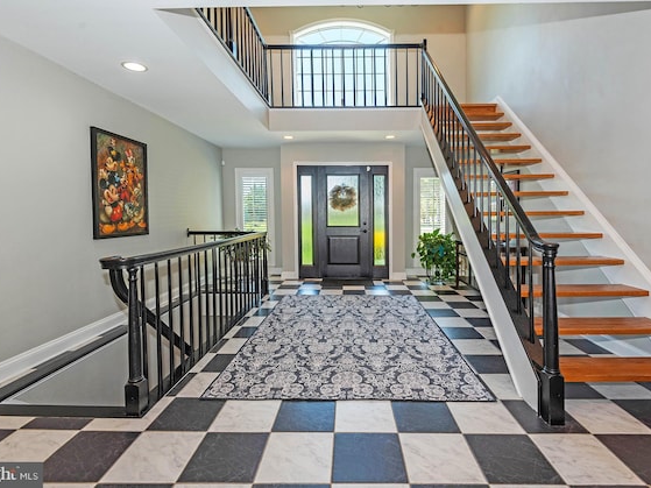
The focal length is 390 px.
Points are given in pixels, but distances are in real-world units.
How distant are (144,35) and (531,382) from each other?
10.6 feet

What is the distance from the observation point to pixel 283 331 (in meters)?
3.67

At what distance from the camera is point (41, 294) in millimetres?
3070

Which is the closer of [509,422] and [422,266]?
[509,422]

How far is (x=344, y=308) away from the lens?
4.56m

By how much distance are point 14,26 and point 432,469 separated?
11.4 ft

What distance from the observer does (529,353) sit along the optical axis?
2180 millimetres

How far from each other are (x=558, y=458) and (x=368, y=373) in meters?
1.22

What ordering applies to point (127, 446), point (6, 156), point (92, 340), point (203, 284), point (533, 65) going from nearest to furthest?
1. point (127, 446)
2. point (6, 156)
3. point (92, 340)
4. point (533, 65)
5. point (203, 284)

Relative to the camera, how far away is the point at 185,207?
572cm

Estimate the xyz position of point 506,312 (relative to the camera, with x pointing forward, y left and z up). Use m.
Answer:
(2.53, -1.18, -0.45)

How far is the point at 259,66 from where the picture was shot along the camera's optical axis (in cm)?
544

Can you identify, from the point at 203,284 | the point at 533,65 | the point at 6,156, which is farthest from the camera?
the point at 203,284

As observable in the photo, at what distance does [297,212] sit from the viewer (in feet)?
21.8

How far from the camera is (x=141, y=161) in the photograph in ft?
14.6

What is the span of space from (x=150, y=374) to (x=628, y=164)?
4873 mm

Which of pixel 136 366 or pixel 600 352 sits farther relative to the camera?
pixel 600 352

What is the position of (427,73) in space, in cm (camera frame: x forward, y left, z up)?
(525, -138, 228)

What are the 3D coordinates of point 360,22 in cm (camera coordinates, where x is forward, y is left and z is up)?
(709, -64, 399)

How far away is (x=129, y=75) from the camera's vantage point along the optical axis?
3.44 m

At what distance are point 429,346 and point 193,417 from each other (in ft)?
6.16

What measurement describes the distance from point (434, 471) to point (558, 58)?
4.05 meters

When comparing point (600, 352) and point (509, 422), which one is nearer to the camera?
point (509, 422)
